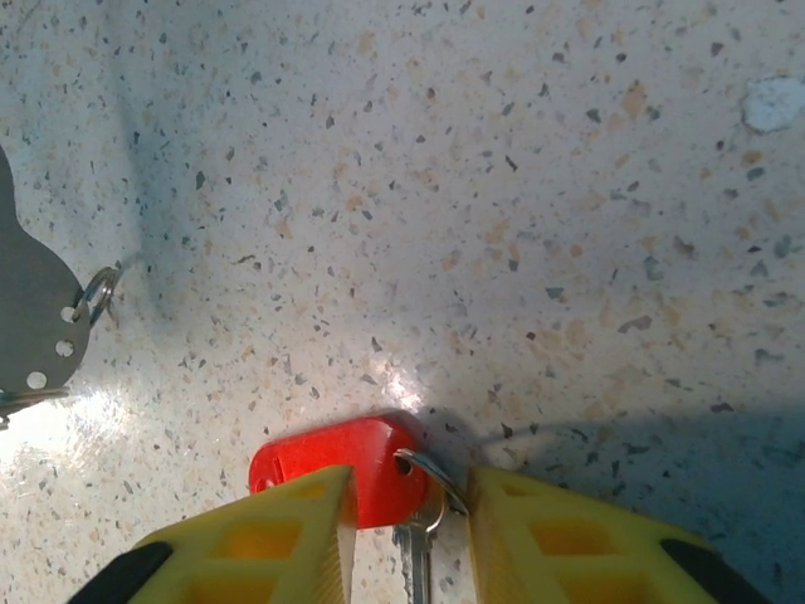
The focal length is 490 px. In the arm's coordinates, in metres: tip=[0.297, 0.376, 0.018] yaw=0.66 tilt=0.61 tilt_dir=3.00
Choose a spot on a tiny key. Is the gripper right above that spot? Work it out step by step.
Tiny key: at (377, 471)
Going straight down, the gripper lands at: (414, 487)
Error right in the image ~ -0.008 m
Error up in the image ~ 0.003 m
Image right, in the arm's axes = (cos(yaw), sin(yaw)) = (cos(0.66), sin(0.66)) = (0.790, 0.613)
Image up, in the arm's axes = (-sin(yaw), cos(yaw)) = (-0.613, 0.790)
Move = error right * image right + error up * image up = -0.008 * (0.790, 0.613) + 0.003 * (-0.613, 0.790) = (-0.008, -0.003) m
New position = tip + move = (0.297, 0.376) + (-0.008, -0.003) = (0.289, 0.373) m
Length of the move = sqrt((-0.008)**2 + (-0.003)**2) = 0.009 m
Lined up (within 0.02 m)? 0.009 < 0.02, so yes
